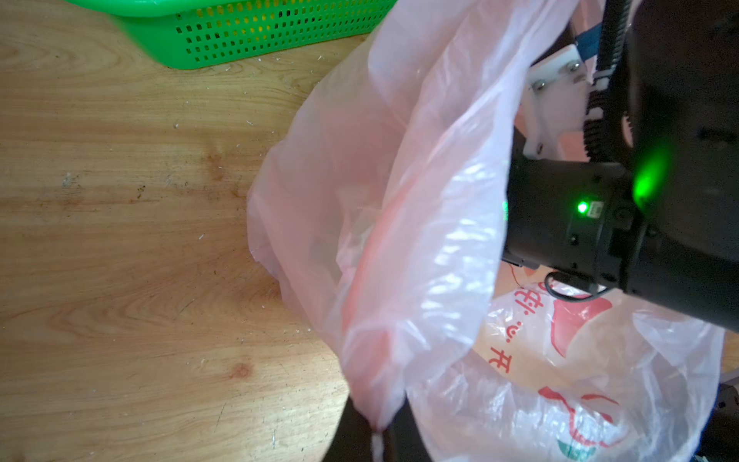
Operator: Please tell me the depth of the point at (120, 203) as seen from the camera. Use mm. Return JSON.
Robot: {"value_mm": 211}
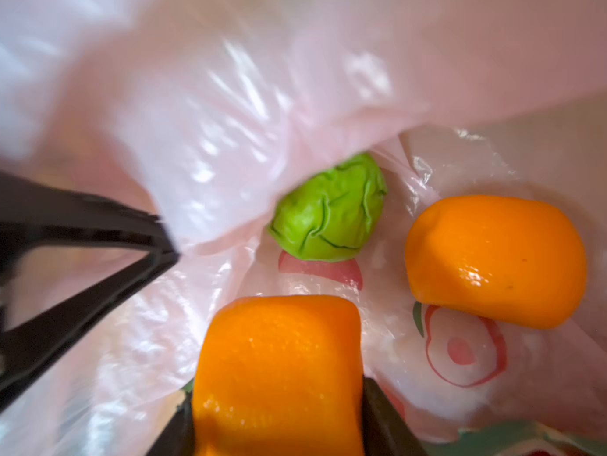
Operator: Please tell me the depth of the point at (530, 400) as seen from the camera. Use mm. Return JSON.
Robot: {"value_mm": 174}
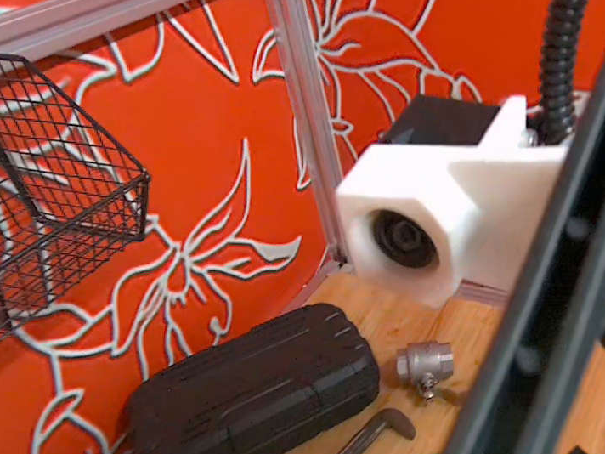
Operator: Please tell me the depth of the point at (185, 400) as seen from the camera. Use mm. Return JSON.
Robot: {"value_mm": 620}
